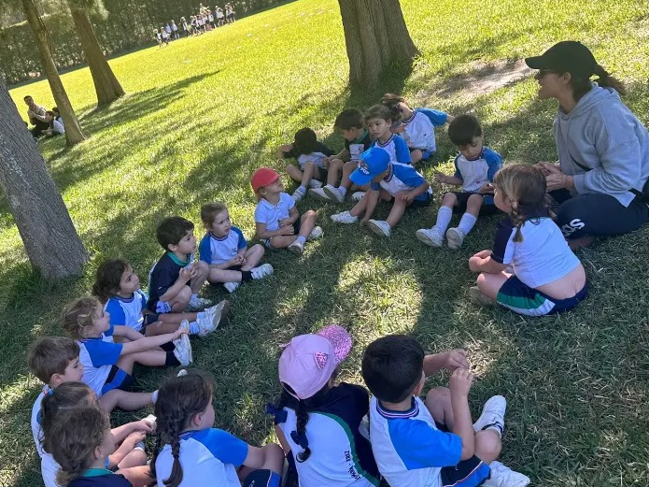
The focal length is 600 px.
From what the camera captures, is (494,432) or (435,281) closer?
(494,432)

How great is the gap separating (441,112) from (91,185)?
205 inches

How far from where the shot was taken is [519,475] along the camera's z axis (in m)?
2.47

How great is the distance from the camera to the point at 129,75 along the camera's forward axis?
2157cm

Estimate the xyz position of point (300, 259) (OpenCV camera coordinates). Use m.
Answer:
(-0.19, 0.12, 4.68)

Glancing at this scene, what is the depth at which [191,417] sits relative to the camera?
2428 millimetres

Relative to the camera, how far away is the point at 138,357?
12.4ft

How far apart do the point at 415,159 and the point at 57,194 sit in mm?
3193

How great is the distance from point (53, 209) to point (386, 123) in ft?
9.81

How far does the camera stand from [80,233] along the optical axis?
651cm

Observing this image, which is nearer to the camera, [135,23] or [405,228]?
[405,228]

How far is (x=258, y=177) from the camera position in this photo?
4.87 meters

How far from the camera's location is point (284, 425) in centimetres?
254

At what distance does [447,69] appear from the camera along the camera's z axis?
25.5 ft

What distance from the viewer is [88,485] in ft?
7.86

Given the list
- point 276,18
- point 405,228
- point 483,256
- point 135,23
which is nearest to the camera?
point 483,256

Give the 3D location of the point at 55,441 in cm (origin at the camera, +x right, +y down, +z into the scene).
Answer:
(-107, 78, 240)

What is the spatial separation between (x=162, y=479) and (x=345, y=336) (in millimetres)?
965

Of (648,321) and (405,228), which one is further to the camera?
(405,228)

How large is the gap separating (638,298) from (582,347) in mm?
459

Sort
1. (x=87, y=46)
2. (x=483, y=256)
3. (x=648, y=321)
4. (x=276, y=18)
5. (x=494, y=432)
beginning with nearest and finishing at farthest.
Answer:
(x=494, y=432) → (x=648, y=321) → (x=483, y=256) → (x=87, y=46) → (x=276, y=18)

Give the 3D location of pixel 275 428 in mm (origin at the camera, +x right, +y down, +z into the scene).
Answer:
(-251, 920, 3058)

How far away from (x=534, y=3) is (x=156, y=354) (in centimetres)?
864
